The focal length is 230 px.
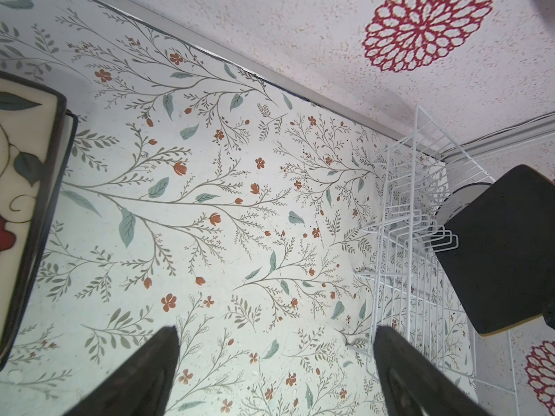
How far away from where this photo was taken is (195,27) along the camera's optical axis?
1.171 ft

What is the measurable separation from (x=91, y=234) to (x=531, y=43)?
0.684 metres

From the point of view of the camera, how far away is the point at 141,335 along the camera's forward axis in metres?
0.249

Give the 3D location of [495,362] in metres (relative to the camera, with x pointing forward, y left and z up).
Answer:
(0.598, -0.555, -0.367)

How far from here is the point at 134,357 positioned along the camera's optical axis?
0.069 metres

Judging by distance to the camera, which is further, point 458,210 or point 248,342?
point 458,210

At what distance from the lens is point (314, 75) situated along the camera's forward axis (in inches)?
17.78

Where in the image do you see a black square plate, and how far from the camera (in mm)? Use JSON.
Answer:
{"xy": [525, 244], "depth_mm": 350}

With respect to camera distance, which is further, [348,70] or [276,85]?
[348,70]

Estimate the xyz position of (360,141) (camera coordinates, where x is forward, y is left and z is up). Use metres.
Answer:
(0.496, -0.175, 0.132)

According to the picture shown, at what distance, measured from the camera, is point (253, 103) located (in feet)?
1.221

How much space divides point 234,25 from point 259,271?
0.352 m

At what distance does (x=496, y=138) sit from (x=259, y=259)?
724 mm

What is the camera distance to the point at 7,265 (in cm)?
17.8

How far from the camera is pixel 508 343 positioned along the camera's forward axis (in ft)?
1.877

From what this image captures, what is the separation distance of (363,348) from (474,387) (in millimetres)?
415

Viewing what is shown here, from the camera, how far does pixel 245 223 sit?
1.086ft

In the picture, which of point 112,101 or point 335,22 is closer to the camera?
point 112,101
